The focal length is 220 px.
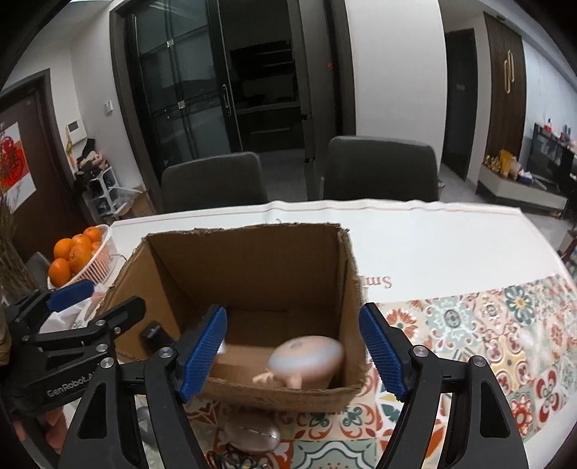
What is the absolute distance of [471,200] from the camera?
1.794 metres

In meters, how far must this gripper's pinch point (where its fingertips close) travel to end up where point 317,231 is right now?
0.096

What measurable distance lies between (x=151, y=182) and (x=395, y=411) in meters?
1.904

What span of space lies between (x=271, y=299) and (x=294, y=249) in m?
0.094

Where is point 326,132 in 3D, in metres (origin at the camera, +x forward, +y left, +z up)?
(1.329, -0.228, 0.769)

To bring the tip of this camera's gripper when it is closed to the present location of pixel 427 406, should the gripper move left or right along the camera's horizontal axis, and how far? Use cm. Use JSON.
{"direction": "right", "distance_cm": 3.7}

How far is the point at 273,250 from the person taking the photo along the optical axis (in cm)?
22.8

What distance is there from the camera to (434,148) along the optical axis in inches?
42.84

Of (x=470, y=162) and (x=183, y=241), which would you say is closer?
(x=183, y=241)

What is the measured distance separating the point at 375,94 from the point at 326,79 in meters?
0.348

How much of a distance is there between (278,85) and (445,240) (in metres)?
3.143

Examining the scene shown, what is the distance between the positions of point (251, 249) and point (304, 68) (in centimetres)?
141.1

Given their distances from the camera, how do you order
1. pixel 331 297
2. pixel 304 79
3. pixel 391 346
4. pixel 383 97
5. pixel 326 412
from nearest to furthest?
pixel 391 346
pixel 326 412
pixel 331 297
pixel 383 97
pixel 304 79

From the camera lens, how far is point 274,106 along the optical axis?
2578 millimetres

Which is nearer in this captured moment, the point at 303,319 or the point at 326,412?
the point at 326,412

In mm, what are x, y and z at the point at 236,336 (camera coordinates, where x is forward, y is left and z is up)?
(280, 76, -119)

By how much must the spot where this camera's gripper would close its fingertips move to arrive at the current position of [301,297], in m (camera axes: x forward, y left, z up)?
(0.147, -0.011, -0.026)

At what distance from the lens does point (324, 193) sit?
0.692 meters

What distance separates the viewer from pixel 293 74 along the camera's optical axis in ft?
7.784

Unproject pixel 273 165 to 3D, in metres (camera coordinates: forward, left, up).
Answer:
(2.696, 0.240, 1.060)

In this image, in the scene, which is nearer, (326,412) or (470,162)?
(326,412)

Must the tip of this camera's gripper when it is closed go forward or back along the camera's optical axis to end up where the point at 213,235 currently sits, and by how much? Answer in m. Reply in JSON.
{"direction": "forward", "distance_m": 0.090}

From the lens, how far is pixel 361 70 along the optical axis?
0.856 m

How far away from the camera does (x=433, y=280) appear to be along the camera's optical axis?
0.314m

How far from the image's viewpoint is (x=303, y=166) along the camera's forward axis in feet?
8.346

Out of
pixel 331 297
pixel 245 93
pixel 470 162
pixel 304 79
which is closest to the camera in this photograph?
pixel 331 297

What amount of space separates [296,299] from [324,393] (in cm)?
18.2
